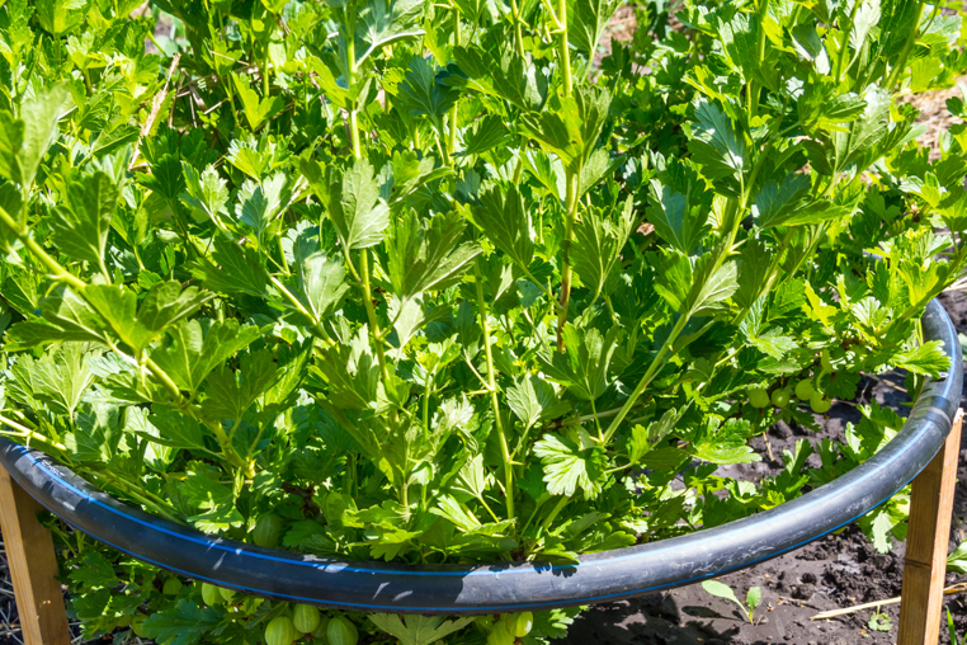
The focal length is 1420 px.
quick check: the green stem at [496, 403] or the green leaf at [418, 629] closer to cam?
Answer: the green stem
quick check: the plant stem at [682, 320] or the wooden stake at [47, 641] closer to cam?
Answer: the plant stem
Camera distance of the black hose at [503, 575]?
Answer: approximately 107.9 centimeters
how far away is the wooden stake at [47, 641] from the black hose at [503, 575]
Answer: approximately 53.4 centimeters
